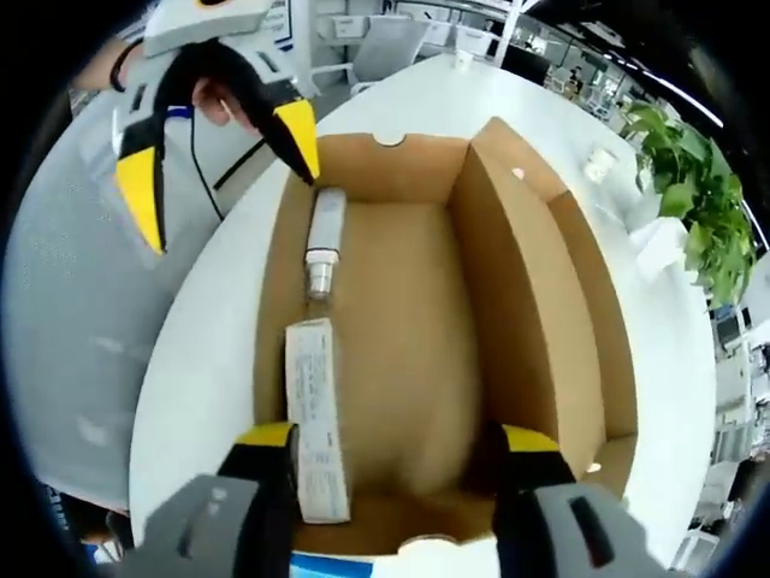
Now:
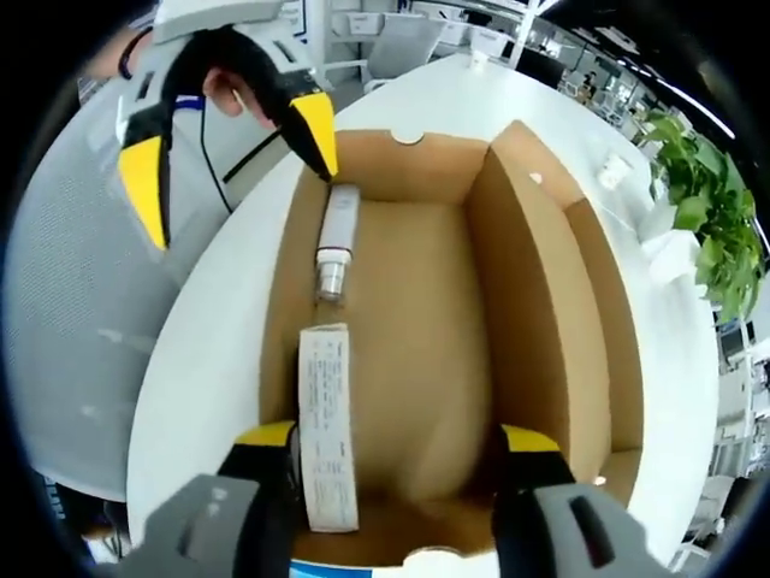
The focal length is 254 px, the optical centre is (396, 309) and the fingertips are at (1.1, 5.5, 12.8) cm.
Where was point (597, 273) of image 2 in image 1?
[583, 265]
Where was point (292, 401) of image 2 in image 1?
[281, 395]
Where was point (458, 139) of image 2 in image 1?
[440, 138]
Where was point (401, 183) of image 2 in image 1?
[385, 184]
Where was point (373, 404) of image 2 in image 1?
[363, 398]
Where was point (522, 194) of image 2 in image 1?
[502, 190]
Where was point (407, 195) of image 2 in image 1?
[392, 196]
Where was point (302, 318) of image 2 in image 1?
[294, 317]
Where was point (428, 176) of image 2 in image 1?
[412, 176]
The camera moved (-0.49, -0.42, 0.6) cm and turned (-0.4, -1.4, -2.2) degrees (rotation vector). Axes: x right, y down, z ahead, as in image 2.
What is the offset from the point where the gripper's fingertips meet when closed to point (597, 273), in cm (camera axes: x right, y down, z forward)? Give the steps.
Match in image 1: (583, 265)
Lens distortion: too large to triangulate
Estimated depth ≈ 21.3 cm
Right of the camera ≈ 22.2 cm
Down from the camera ≈ -4.0 cm
Offset = (right, down, depth) − fingertips = (22.2, -4.0, 21.3) − (1.1, 5.5, 12.8) = (21.1, -9.5, 8.5) cm
Would closing now pinch that exact spot? no
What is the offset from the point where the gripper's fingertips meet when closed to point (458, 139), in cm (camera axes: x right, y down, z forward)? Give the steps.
Match in image 1: (440, 138)
Lens distortion: too large to triangulate
Estimated depth ≈ 18.0 cm
Right of the camera ≈ 5.5 cm
Down from the camera ≈ -14.9 cm
Offset = (right, down, depth) − fingertips = (5.5, -14.9, 18.0) − (1.1, 5.5, 12.8) = (4.4, -20.4, 5.2) cm
Would closing now pinch that exact spot? no
